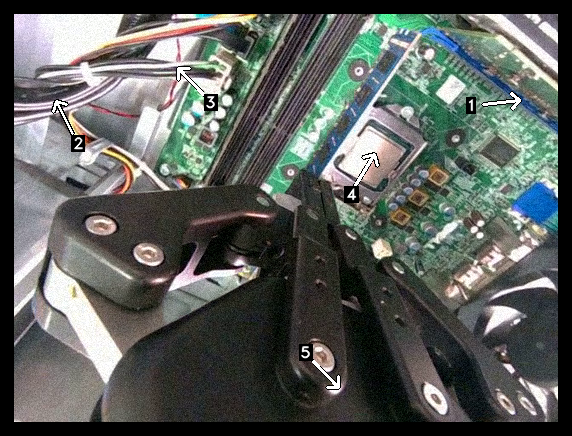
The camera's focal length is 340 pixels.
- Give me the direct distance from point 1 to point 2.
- About 23.8 centimetres
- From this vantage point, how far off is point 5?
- About 6.2 centimetres
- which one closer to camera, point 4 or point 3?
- Point 3
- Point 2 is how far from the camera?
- About 14.9 centimetres
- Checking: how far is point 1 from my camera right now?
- About 18.8 centimetres
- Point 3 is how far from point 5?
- About 14.9 centimetres
